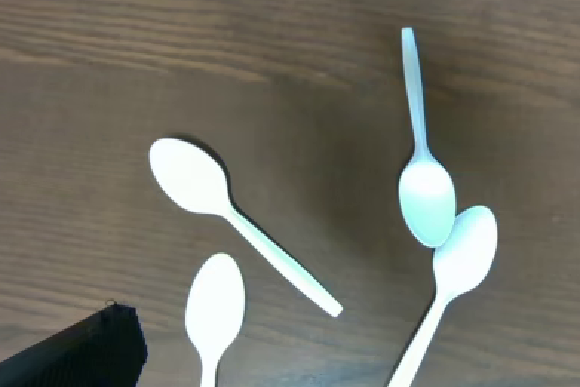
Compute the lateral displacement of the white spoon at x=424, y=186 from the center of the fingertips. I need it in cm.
right 4.2
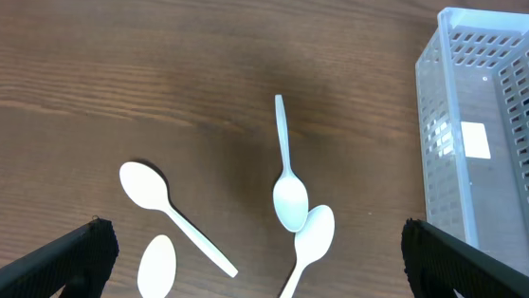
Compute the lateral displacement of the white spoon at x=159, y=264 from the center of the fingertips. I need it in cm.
left 9.7
